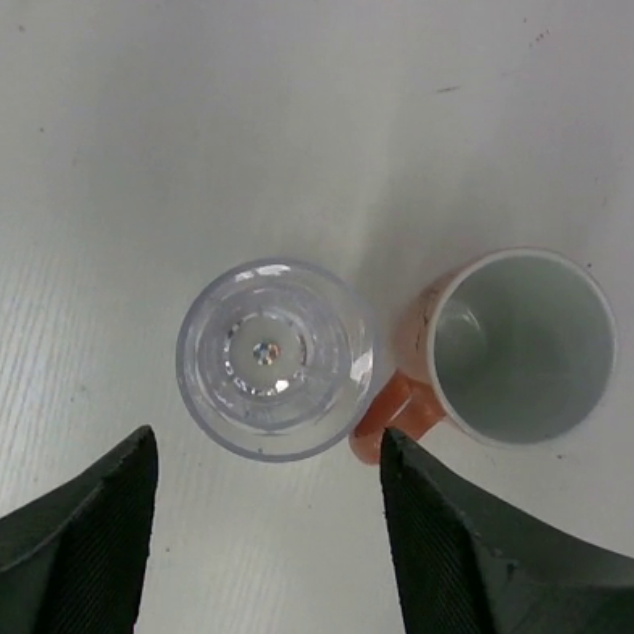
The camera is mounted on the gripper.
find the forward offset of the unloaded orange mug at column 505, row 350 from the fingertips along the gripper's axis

The unloaded orange mug at column 505, row 350: 134 millimetres.

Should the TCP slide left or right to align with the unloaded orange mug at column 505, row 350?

Right!

